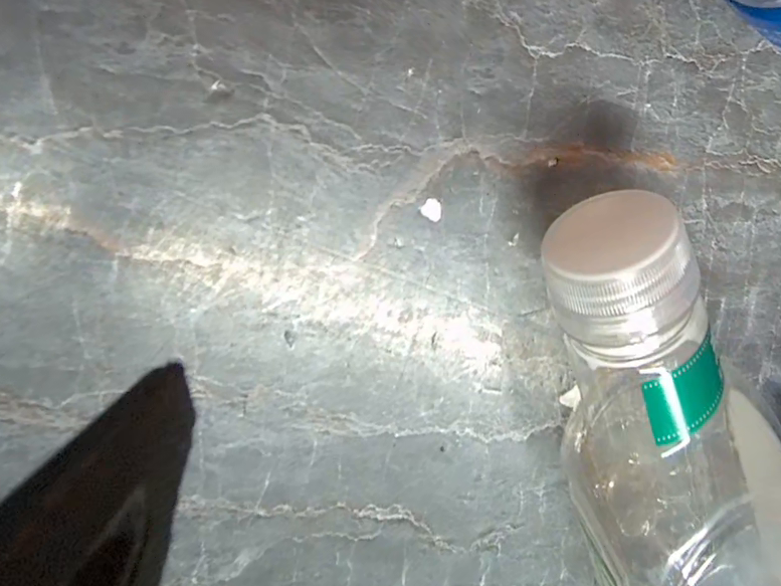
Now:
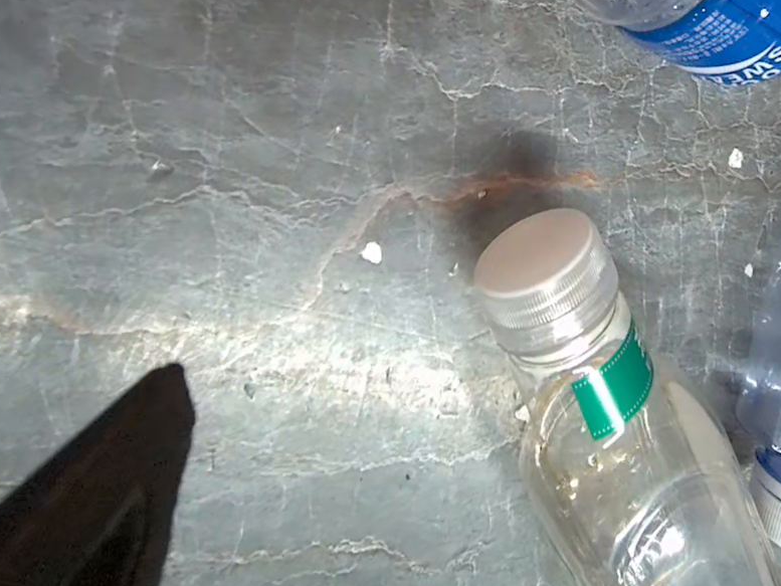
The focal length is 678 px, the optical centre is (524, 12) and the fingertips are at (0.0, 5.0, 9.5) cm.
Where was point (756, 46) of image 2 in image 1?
out of view
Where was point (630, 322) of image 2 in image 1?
[707, 326]
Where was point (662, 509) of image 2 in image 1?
[721, 533]
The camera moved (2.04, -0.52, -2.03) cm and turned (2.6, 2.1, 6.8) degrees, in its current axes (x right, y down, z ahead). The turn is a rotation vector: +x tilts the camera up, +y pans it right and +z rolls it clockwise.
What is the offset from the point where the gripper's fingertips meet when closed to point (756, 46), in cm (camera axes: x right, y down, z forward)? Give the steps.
Same point in image 1: out of view, so can't triangulate
Depth by eye ~ 19.9 cm
Right of the camera = (x - centre x) * depth / focal length = (756 - 524) * 19.9 / 678 = 6.8 cm
Down from the camera = (y - centre y) * depth / focal length = (46 - 12) * 19.9 / 678 = 1.0 cm
From the fingertips = (right, down, depth) - fingertips = (6.8, 1.0, 19.9) - (0.0, 5.0, 9.5) = (6.8, -4.0, 10.4) cm
Between the fingers? no
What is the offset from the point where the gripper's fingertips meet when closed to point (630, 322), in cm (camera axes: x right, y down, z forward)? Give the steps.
Same point in image 1: (707, 326)
Lens distortion: small
Corrected for the turn = (707, 326) rotated by (-2.6, -2.1, -6.8) degrees = (722, 338)
Disparity in x = 722 - 630 = 92 px
Pixels from centre = 722 - 524 = 198 px
Depth = (focal length * move right - pixels from centre * move ahead) / disparity = (678 * 2.04 - 198 * (-2.03)) / 92 = (1383.12 - (-401.94)) / 92 = 1785.06 / 92 = 19.4 cm
Right of the camera ~ 3.0 cm
Down from the camera ~ 8.3 cm
From the fingertips = (right, down, depth) - fingertips = (3.0, 8.3, 19.4) - (0.0, 5.0, 9.5) = (3.0, 3.3, 9.9) cm
Between the fingers? no
